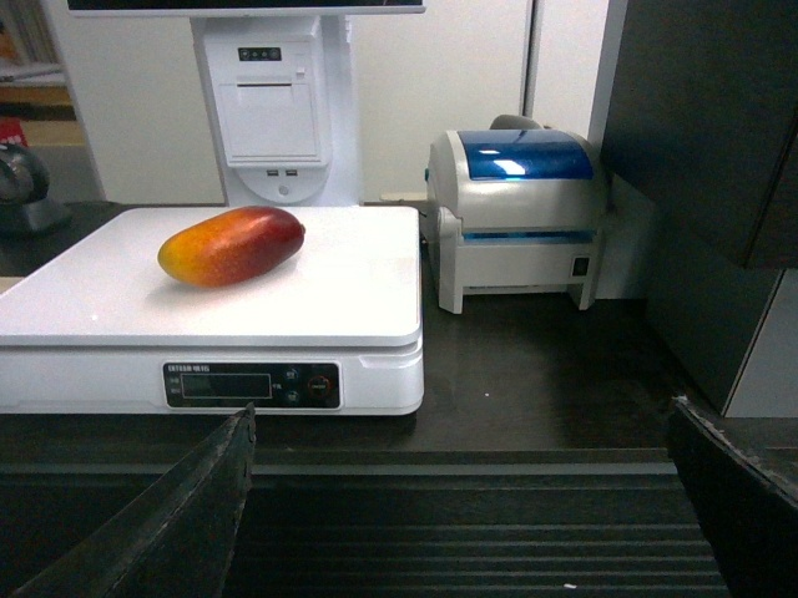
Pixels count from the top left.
Guess the length of the mango @ (231, 248). Reply in plain English. Answer: I'd say 11.5 centimeters.
Estimate the mango @ (231, 248)'s real width, not how big it looks in the image. Reply in plain English. Answer: Maybe 5.5 centimeters.
What's the distance between the mango @ (231, 248) and the scale @ (106, 351)? Reply in plain English. Answer: I'd say 11.9 centimeters.
